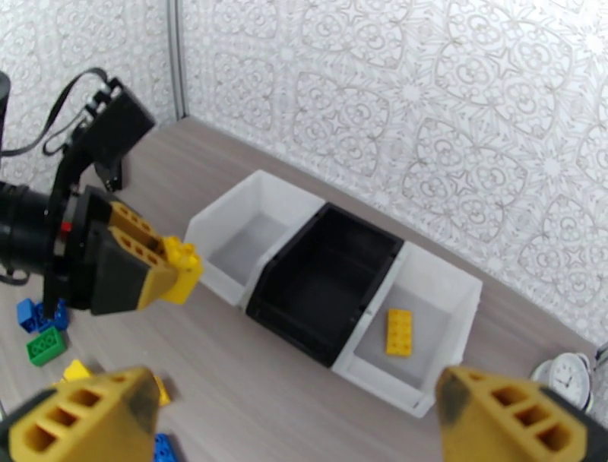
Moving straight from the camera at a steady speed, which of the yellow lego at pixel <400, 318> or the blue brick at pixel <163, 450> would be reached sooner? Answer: The blue brick
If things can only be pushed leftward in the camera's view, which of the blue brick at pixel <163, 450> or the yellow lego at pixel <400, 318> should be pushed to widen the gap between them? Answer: The blue brick
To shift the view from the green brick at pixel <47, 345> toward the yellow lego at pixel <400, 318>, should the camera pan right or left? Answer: Right
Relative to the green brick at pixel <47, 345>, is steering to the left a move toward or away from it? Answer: Toward
